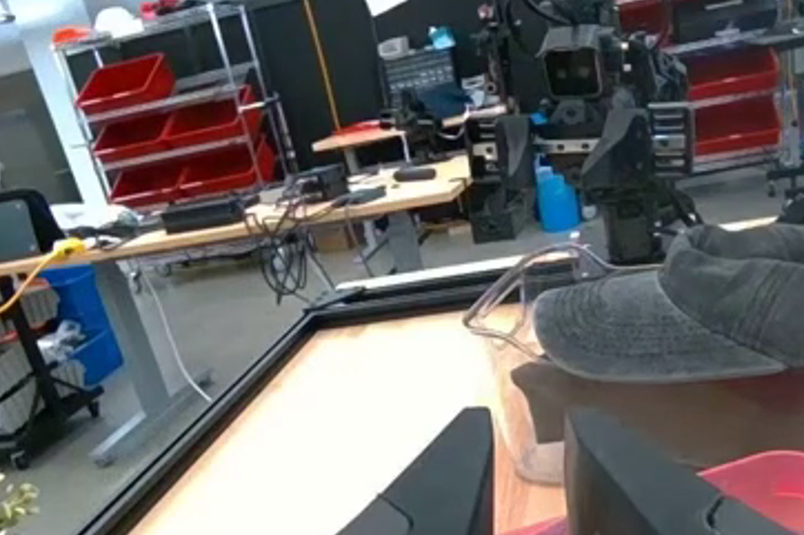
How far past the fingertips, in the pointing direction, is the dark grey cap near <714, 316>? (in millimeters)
252
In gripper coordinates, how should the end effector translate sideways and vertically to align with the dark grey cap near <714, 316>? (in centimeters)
11.6 to the right, 6.9 down
